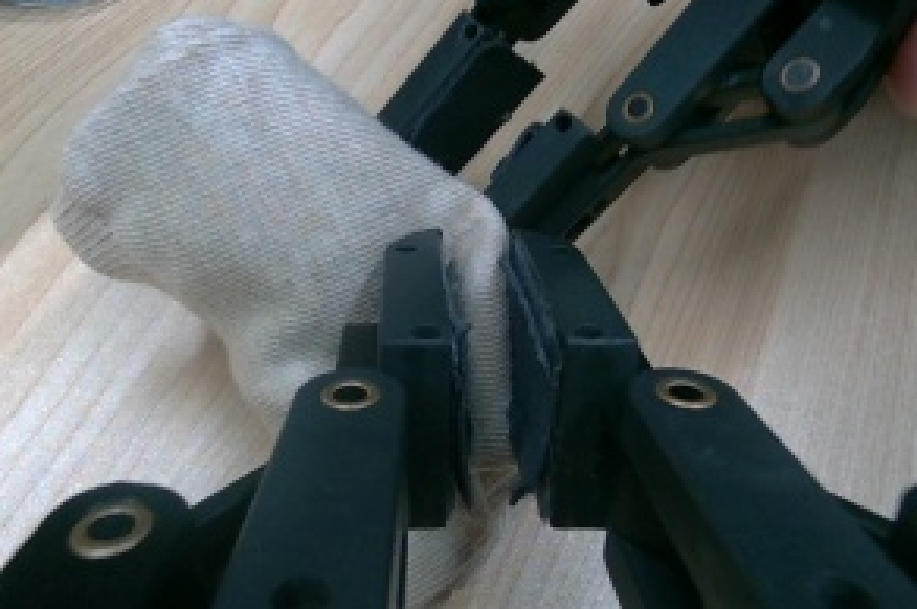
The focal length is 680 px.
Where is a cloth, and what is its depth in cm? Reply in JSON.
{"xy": [243, 189], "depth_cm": 8.8}
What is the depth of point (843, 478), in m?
0.129
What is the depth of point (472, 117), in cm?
13.9
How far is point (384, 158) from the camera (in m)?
0.093
